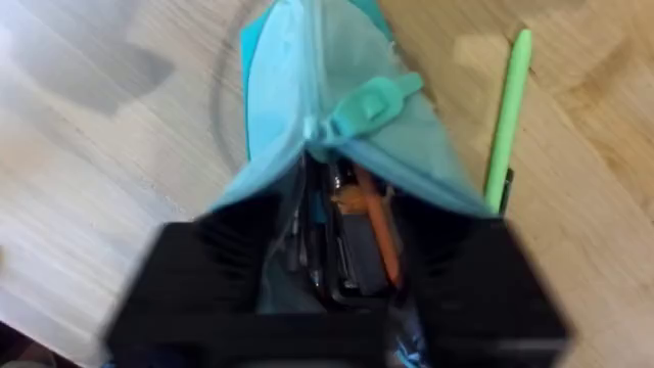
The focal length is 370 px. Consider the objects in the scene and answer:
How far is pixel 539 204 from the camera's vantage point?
0.252 metres

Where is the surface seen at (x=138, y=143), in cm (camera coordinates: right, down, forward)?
(-12.9, -2.4, 25.0)

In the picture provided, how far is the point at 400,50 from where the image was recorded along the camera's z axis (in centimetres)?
21.5

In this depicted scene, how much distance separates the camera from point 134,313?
0.368 feet

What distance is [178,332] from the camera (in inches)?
4.07

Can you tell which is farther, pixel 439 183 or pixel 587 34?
pixel 587 34

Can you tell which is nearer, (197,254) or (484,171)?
(197,254)

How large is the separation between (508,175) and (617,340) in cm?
18.6

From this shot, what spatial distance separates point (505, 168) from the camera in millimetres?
233

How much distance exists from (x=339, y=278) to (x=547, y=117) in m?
0.164

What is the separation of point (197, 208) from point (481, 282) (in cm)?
20.8

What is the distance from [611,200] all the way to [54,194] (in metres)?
0.389

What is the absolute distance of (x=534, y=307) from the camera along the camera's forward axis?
0.109 metres

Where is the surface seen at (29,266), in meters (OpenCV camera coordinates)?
(-0.247, 0.072, 0.304)

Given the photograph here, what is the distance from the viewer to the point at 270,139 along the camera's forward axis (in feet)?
0.639

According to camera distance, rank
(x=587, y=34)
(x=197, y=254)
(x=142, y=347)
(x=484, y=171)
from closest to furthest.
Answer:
(x=142, y=347) < (x=197, y=254) < (x=587, y=34) < (x=484, y=171)

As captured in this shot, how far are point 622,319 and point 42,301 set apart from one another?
18.73 inches

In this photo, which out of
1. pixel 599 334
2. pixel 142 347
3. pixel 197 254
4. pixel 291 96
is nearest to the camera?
pixel 142 347

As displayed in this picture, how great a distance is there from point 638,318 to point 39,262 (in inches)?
18.71

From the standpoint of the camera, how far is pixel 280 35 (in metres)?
0.191

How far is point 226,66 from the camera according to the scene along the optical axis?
0.738 feet

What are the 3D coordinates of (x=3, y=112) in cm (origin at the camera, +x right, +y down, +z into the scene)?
(-21.7, -4.4, 24.7)
